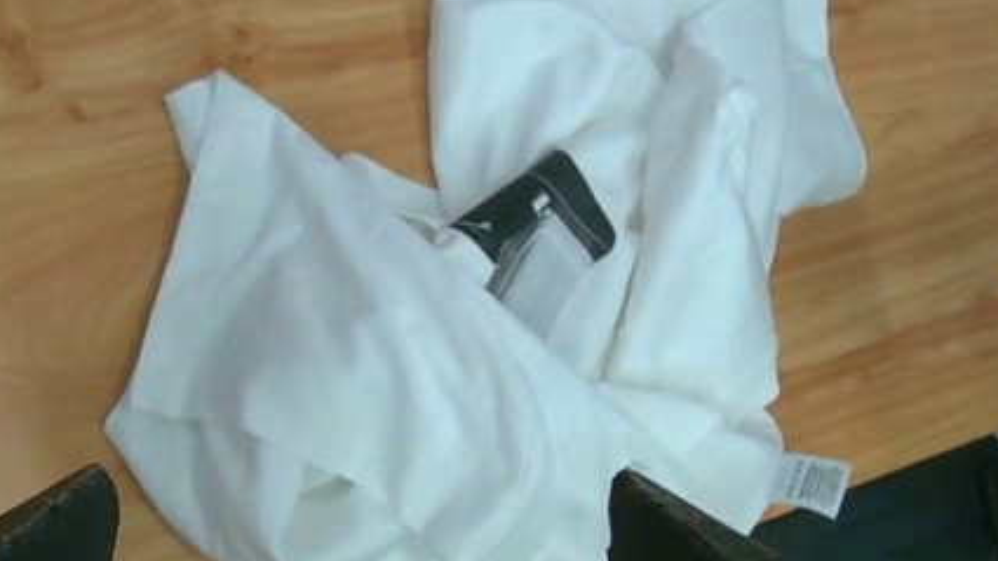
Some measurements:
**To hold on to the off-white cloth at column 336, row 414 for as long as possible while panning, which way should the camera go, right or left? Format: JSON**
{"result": "left"}

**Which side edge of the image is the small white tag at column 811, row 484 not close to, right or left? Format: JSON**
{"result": "left"}

